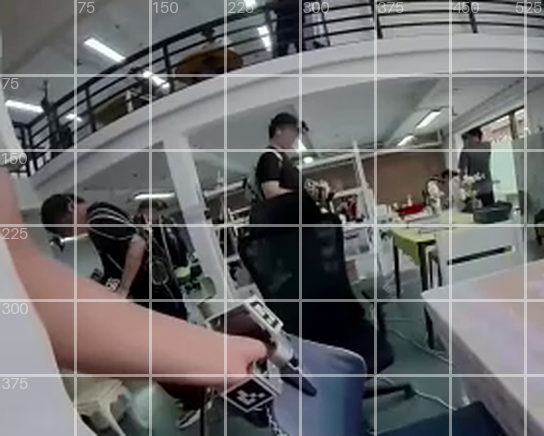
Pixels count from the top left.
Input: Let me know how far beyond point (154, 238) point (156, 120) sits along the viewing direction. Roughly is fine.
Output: 2.2 meters.
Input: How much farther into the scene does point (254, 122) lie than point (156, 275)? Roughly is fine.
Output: 2.9 meters.
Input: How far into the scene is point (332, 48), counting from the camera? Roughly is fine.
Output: 3.4 meters.
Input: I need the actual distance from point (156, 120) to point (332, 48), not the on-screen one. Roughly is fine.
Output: 2.2 meters.
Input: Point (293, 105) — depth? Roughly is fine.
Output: 4.2 meters.
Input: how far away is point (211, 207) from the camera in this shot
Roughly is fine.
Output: 4.4 meters.
